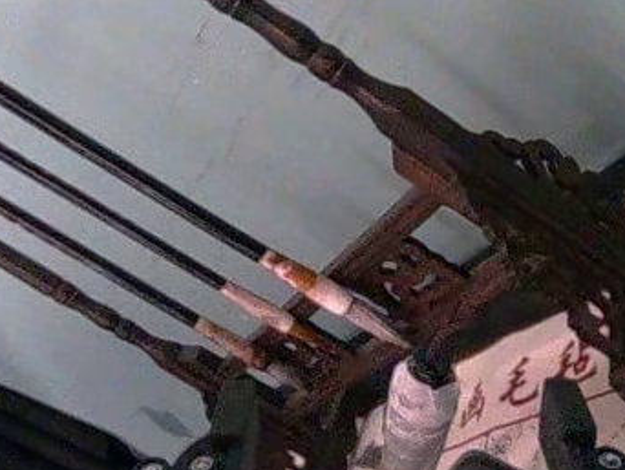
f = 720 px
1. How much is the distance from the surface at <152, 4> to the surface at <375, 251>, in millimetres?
203
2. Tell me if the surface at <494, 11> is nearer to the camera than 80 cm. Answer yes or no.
yes
